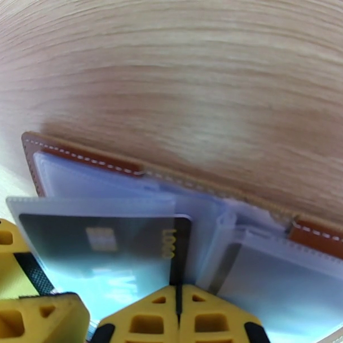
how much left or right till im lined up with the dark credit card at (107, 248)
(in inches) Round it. Left 1 inch
